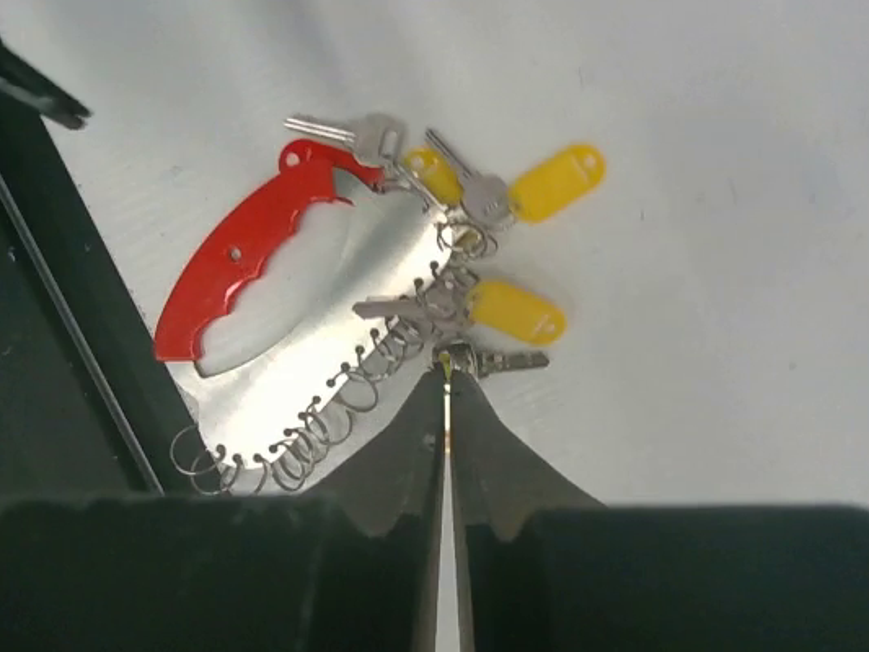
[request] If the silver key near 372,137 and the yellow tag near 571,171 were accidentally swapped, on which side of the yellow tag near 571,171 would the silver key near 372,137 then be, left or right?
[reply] Right
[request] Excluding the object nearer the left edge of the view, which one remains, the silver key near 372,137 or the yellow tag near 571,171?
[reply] The yellow tag
